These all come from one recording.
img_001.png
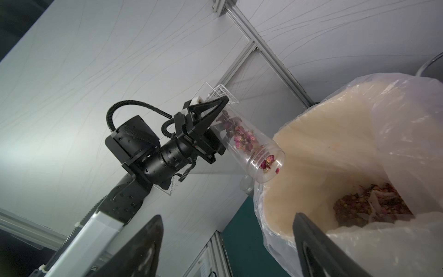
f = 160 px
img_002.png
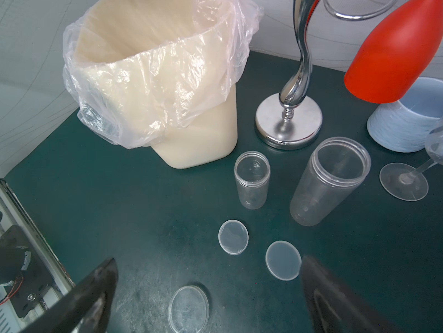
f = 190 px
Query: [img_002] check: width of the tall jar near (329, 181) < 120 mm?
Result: yes
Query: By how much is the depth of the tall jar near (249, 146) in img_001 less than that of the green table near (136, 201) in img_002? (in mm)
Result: 189 mm
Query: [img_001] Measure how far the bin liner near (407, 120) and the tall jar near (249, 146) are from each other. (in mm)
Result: 163 mm
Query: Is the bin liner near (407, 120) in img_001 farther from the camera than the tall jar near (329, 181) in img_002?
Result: no
